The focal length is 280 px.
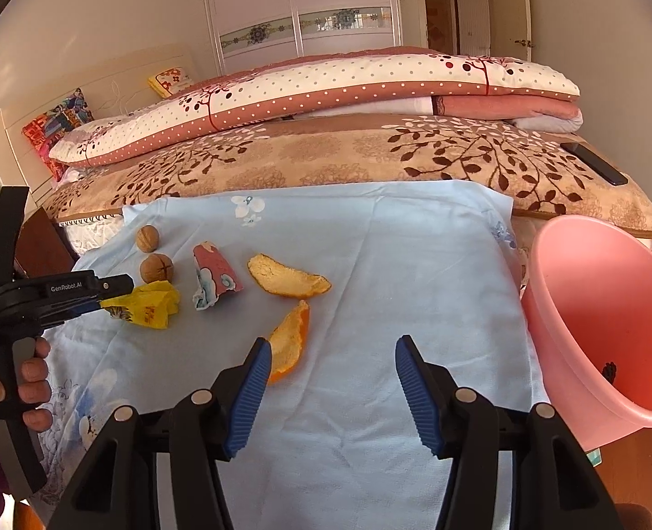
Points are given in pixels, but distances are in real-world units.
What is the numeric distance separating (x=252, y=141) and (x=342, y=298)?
1.370ft

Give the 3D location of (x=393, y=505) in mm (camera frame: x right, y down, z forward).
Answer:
(34, 124, 103)

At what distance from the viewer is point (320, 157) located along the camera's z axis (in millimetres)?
402

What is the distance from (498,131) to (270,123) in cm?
48.4

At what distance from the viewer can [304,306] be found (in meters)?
0.187

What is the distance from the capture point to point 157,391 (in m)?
0.168

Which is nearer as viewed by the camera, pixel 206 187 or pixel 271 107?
pixel 206 187

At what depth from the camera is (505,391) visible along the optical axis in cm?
13.3

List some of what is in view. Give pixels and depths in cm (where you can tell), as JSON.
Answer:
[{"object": "pink bin", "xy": [612, 327]}, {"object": "bed", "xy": [338, 163], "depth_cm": 38.5}, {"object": "pale blue cloth", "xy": [361, 259], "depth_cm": 24.5}]

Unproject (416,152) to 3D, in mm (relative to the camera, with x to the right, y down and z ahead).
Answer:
(131, -164, 371)

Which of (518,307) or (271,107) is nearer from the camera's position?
(518,307)

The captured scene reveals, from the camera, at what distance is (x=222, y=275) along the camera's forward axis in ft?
0.732

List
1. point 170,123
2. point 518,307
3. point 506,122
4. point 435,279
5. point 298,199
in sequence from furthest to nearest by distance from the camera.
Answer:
point 170,123
point 506,122
point 298,199
point 435,279
point 518,307

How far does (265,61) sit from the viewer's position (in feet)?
6.931

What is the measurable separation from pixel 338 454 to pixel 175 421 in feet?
0.345

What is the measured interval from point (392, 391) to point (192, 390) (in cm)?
13.6

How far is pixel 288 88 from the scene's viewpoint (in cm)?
50.3

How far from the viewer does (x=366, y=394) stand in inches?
6.18
